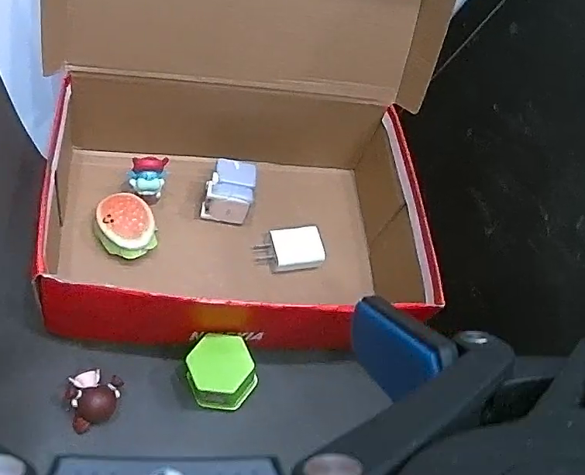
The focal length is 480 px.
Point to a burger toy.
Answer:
[125,227]

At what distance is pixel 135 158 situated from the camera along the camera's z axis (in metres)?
0.453

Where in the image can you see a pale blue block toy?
(228,192)

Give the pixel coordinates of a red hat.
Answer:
(149, 163)

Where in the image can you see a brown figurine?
[94,397]

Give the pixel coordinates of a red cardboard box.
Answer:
(233,322)

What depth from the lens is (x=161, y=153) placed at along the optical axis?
0.478 metres

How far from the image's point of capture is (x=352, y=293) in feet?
1.533

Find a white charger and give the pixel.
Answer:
(294, 251)

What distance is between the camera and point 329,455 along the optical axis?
66 mm

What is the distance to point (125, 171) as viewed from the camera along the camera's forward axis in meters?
0.456
